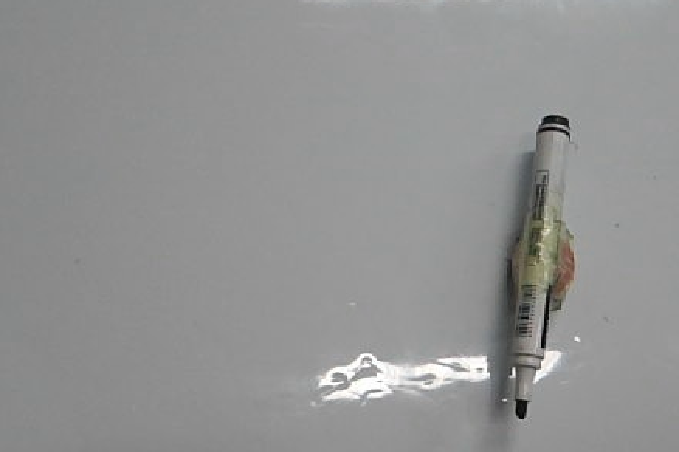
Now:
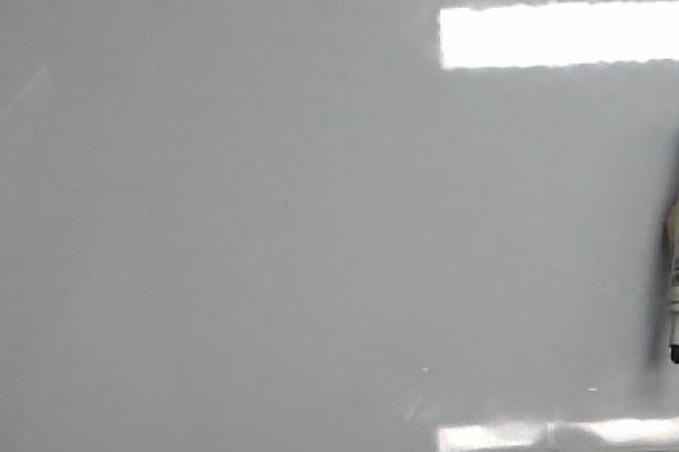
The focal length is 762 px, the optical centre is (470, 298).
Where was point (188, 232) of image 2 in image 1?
out of view
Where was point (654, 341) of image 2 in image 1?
[501, 389]
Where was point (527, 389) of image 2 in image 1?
out of view
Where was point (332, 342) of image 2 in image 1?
[147, 422]
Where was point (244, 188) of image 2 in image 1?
[27, 247]
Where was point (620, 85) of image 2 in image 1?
[459, 112]
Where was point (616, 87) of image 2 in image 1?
[454, 113]
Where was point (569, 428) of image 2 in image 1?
out of view
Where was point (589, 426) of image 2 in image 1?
out of view
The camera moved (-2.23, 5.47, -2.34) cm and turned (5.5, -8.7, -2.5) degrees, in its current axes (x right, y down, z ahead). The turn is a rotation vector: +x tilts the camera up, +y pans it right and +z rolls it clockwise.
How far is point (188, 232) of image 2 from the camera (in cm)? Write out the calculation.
In image 1: out of view, so can't triangulate
Estimated depth ≈ 34.7 cm
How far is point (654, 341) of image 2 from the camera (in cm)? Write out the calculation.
In image 1: (501, 389)
Lens distortion: small
Corrected for the turn = (501, 389) rotated by (-5.5, 8.7, 2.5) degrees = (614, 471)
Disparity in y = 471 − 341 = 130 px
Pixels from centre = 471 − 298 = 173 px
Depth = (focal length × move down − pixels from centre × move ahead) / disparity = (762 × 5.47 − 173 × (-2.34)) / 130 = (4168.14 − (-404.82)) / 130 = 4572.96 / 130 = 35.2 cm
